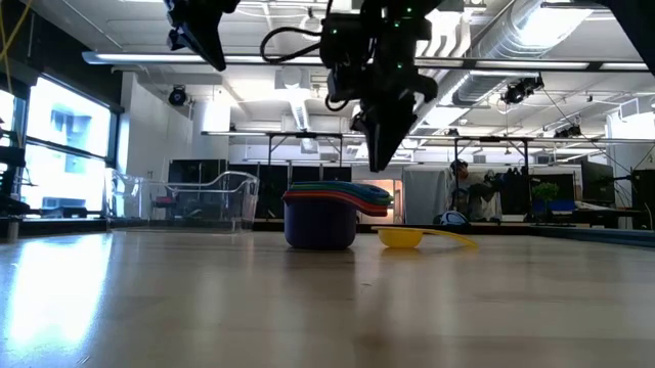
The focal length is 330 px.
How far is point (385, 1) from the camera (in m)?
0.440
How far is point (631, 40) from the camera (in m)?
0.419
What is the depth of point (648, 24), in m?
0.389
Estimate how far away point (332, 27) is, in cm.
46.6
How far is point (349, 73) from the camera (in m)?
0.404
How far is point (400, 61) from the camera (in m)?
0.437
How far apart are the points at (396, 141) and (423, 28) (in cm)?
16.7
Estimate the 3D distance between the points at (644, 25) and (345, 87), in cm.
35.9
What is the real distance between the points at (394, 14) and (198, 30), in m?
0.280
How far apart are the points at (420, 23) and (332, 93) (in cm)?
15.4
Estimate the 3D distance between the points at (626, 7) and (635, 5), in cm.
1.2
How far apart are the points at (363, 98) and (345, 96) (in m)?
0.031
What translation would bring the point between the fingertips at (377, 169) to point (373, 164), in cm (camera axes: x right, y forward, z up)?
-0.4, 0.9, 0.7
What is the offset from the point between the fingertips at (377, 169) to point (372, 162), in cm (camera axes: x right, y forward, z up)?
-0.6, 0.9, 1.0
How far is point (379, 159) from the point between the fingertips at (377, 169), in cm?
1.8
